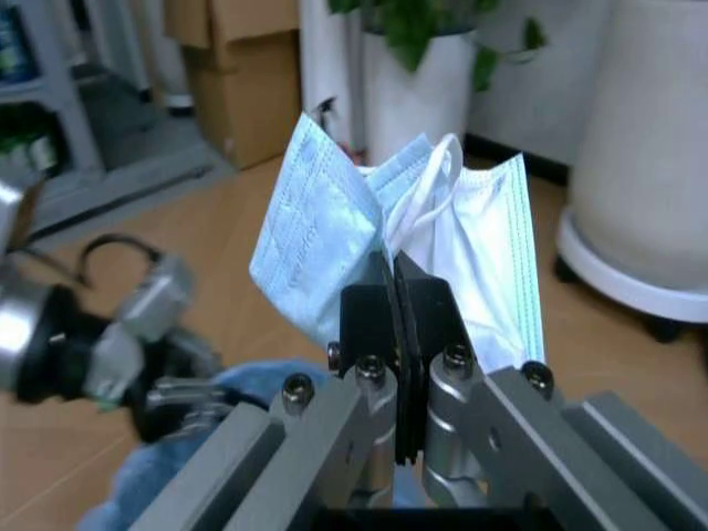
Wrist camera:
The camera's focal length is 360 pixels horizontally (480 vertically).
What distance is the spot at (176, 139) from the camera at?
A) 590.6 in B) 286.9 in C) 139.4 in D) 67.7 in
D
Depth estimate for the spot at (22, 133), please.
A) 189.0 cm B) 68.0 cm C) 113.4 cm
C
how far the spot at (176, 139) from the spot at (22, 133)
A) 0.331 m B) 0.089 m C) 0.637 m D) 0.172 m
C
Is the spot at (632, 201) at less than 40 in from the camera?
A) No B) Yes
B
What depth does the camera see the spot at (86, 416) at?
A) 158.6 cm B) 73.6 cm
B
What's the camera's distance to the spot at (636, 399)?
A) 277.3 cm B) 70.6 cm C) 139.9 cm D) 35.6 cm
B
